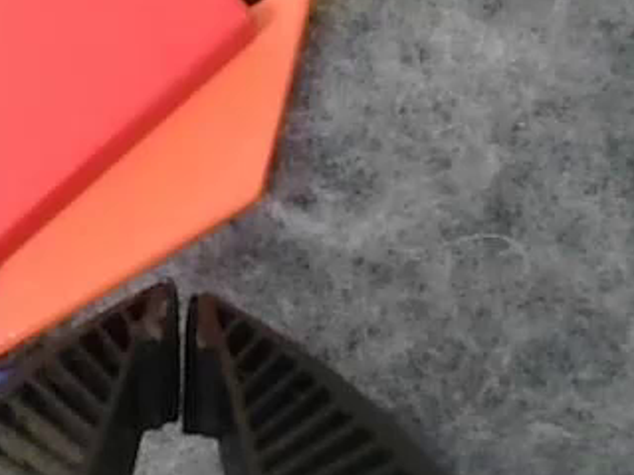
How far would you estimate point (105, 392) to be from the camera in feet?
0.344

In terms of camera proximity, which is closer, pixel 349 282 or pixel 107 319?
pixel 107 319

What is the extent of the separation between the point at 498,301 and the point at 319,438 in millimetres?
43

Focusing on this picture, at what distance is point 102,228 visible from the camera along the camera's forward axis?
13.3 centimetres

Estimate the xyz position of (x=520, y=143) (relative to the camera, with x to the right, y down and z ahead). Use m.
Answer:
(0.029, -0.014, 0.135)

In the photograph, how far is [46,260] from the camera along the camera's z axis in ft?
0.440

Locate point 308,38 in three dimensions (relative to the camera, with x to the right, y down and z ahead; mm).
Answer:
(-1, -30, 135)

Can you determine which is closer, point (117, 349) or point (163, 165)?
point (117, 349)

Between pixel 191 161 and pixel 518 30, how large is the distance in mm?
52

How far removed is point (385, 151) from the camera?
135 millimetres

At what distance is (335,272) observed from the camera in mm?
135

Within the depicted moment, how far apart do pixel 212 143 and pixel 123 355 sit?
0.038m

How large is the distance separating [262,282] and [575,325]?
0.147 ft

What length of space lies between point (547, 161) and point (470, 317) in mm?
25

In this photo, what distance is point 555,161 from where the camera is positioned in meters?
0.135

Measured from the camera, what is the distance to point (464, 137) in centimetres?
13.5

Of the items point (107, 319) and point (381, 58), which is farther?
point (381, 58)

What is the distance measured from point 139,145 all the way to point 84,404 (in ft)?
0.152

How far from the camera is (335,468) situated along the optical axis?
9.6 cm

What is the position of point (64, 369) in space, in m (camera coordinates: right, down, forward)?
(-0.030, 0.016, 0.106)

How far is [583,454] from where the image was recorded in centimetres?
13.5
